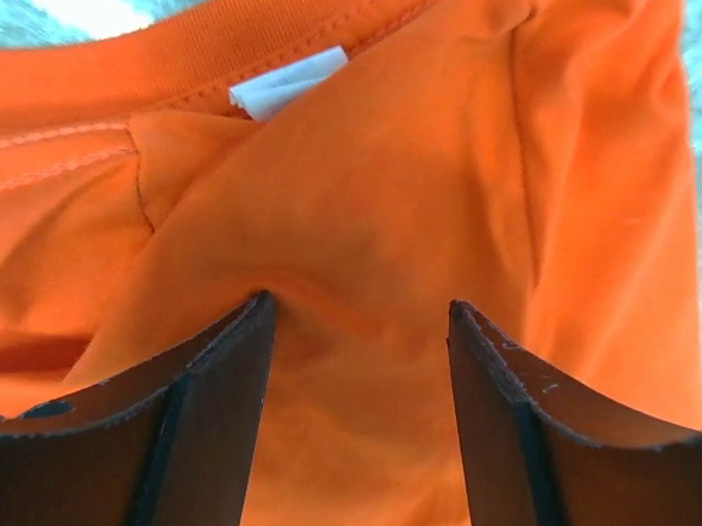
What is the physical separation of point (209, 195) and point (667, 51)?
128 millimetres

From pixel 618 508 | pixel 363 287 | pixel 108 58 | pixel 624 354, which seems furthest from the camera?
pixel 624 354

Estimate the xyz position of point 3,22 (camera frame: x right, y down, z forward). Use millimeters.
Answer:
(-78, -54, 126)

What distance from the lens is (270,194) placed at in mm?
137

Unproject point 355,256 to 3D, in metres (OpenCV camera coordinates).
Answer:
(0.001, -0.002, 0.149)

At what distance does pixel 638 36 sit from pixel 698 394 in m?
0.129

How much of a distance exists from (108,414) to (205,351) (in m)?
0.031

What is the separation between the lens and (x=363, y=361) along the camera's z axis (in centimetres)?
15.9

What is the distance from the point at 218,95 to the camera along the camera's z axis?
138mm

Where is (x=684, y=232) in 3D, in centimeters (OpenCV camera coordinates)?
(10.5, -1.0, 16.9)

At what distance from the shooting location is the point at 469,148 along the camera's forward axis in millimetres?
148

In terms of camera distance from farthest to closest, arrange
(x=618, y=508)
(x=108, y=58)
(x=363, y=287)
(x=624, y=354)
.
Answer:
(x=624, y=354)
(x=363, y=287)
(x=108, y=58)
(x=618, y=508)

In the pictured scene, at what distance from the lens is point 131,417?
7.3 centimetres

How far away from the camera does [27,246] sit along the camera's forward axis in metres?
0.131

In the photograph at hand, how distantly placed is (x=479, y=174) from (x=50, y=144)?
4.12 inches

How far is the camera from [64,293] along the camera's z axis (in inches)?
5.47

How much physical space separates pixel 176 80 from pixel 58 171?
35 millimetres

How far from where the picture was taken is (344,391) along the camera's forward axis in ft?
0.535

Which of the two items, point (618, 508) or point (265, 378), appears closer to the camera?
point (618, 508)

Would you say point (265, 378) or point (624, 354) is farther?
point (624, 354)

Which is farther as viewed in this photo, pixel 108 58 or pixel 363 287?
pixel 363 287

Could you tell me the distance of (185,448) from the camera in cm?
8.9

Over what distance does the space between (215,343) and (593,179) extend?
113mm
